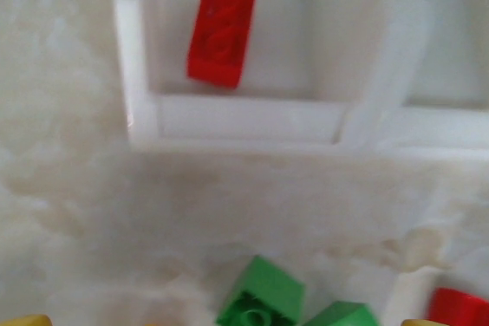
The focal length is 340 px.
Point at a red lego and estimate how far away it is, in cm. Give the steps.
Location: (223, 23)
Endpoints: (193, 34), (246, 45)
Apparent span = √((246 − 193)² + (45 − 34)²) = 54 px
True span ≈ 3.0 cm
Distance from the camera = focal length × true span ÷ apparent span = 340 × 3.0 ÷ 54 = 18.9 cm
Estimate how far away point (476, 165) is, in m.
0.223
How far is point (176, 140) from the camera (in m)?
0.167
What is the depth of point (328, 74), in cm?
20.1
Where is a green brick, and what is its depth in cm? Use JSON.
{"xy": [261, 309], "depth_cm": 16.5}
